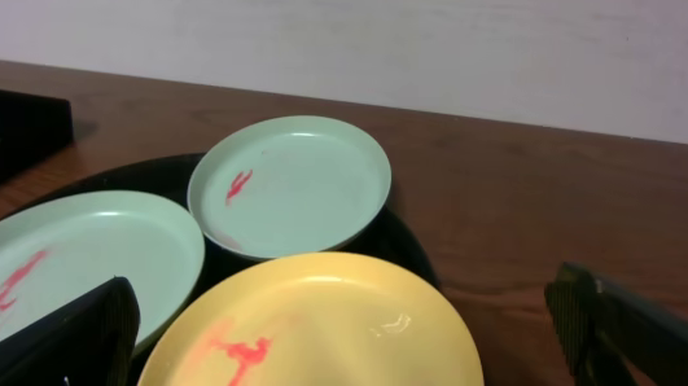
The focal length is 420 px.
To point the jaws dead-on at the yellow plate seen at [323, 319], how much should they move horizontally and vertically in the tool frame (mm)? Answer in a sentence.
The planar move that aligns the end effector with the yellow plate seen at [323, 319] is 6mm left and 142mm down.
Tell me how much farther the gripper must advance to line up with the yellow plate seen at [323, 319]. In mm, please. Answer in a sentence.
The approach depth from the fingertips to the yellow plate seen at [323, 319] is about 131mm.
